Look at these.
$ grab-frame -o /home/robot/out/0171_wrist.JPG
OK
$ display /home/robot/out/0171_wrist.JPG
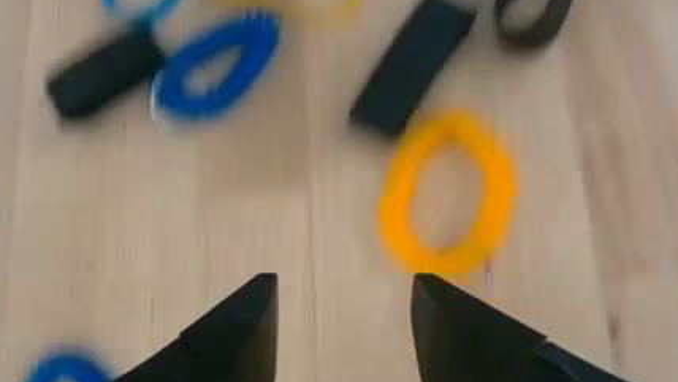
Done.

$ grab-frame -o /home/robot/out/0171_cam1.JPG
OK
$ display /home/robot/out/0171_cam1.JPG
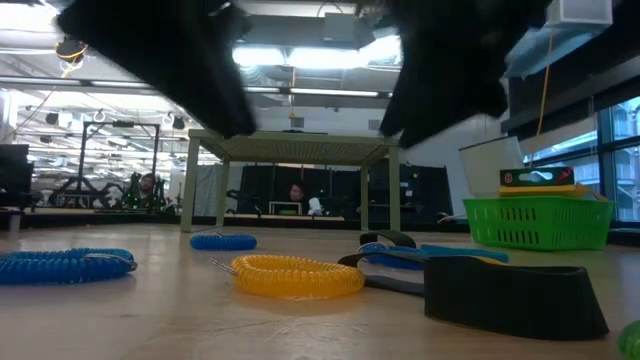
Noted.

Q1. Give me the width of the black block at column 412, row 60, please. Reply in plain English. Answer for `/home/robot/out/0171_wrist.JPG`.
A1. Just about 21 mm.

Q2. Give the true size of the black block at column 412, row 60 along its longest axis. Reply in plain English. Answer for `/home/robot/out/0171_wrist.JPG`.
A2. It comes to about 54 mm.

